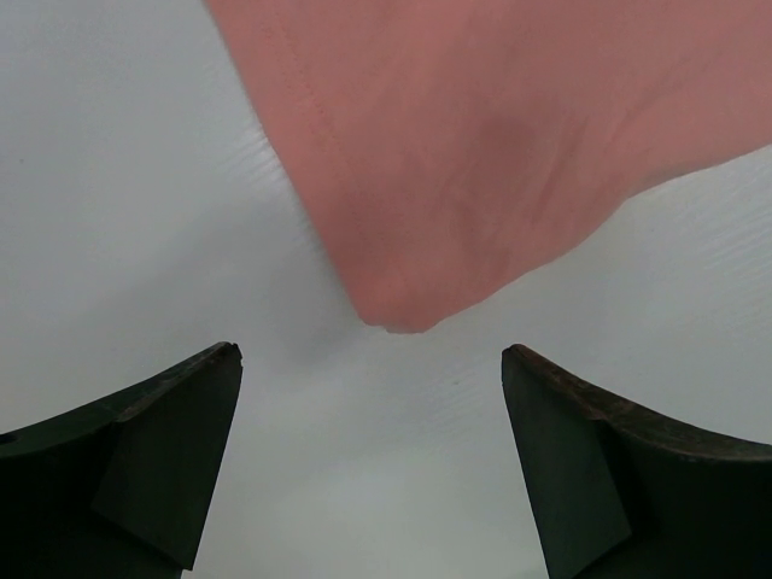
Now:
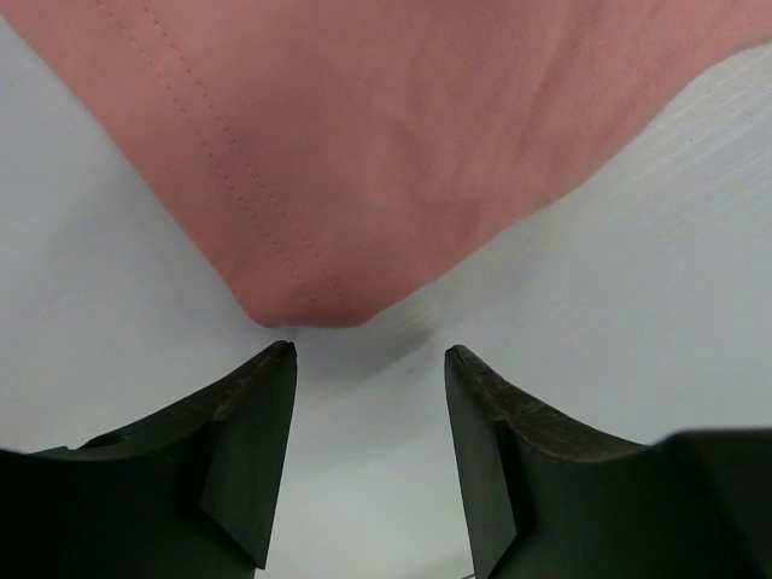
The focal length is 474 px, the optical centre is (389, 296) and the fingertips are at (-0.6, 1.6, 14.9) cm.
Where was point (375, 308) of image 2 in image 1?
[437, 319]
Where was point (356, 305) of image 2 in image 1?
[425, 317]
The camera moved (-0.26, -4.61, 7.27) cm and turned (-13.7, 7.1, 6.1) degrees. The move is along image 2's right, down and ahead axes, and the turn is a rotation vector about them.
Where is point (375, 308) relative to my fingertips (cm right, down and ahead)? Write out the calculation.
In image 1: (437, 319)
Lens distortion: small
With the camera's turn undone = (437, 319) rotated by (13.7, -7.1, -6.1) degrees = (374, 203)
Shift in y = 203 − 308 = -105 px
Pixels from centre = 203 − 296 = -93 px
Depth = (focal length × move down − pixels from centre × move ahead) ÷ shift = (474 × (-4.61) − (-93) × 7.27) ÷ (-105) = (-2185.14 − (-676.11)) ÷ (-105) = -1509.03 ÷ (-105) = 14.4 cm
Right of the camera = (x − centre x) × depth ÷ focal length = (375 − 389) × 14.4 ÷ 474 = -0.4 cm
Down from the camera = (y − centre y) × depth ÷ focal length = (308 − 296) × 14.4 ÷ 474 = 0.4 cm
Offset = (right, down, depth) − fingertips = (-0.4, 0.4, 14.4) − (-0.6, 1.6, 14.9) = (0.2, -1.2, -0.5) cm
Would closing now pinch that exact spot? maybe
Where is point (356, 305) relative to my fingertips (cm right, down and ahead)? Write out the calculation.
In image 1: (425, 317)
Lens distortion: small
With the camera's turn undone = (425, 317) rotated by (13.7, -7.1, -6.1) degrees = (362, 202)
Shift in y = 202 − 305 = -103 px
Pixels from centre = 202 − 296 = -94 px
Depth = (focal length × move down − pixels from centre × move ahead) ÷ shift = (474 × (-4.61) − (-94) × 7.27) ÷ (-103) = (-2185.14 − (-683.38)) ÷ (-103) = -1501.76 ÷ (-103) = 14.6 cm
Right of the camera = (x − centre x) × depth ÷ focal length = (356 − 389) × 14.6 ÷ 474 = -1.0 cm
Down from the camera = (y − centre y) × depth ÷ focal length = (305 − 296) × 14.6 ÷ 474 = 0.3 cm
Offset = (right, down, depth) − fingertips = (-1.0, 0.3, 14.6) − (-0.6, 1.6, 14.9) = (-0.4, -1.3, -0.3) cm
Would closing now pinch that exact spot? maybe
